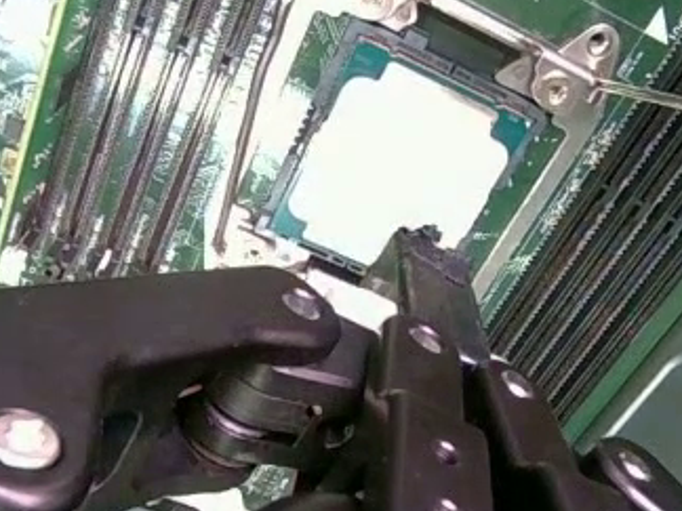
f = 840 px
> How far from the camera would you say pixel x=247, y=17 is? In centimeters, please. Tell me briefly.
The depth of pixel x=247, y=17 is 19.0 centimeters.
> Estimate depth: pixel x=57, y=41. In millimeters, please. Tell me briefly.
In this image, the depth of pixel x=57, y=41 is roughly 167 millimeters.
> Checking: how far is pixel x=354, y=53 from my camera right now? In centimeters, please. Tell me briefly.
Looking through the camera, pixel x=354, y=53 is about 18.9 centimeters away.
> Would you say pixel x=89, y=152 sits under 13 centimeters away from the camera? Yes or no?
No.
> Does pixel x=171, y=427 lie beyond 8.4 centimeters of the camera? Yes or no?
Yes.
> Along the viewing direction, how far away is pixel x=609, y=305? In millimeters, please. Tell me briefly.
Measured from the camera, pixel x=609, y=305 is 223 millimeters away.
